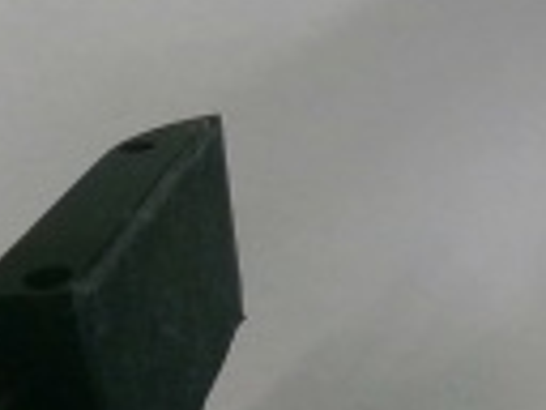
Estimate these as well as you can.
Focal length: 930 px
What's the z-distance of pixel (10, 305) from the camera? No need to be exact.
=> 8 centimeters
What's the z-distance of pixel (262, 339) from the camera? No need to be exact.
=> 13 centimeters
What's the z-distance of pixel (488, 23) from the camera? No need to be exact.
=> 16 centimeters
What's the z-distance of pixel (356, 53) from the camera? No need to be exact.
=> 16 centimeters
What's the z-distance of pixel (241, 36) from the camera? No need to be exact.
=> 16 centimeters
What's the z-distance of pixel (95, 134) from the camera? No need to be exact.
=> 16 centimeters
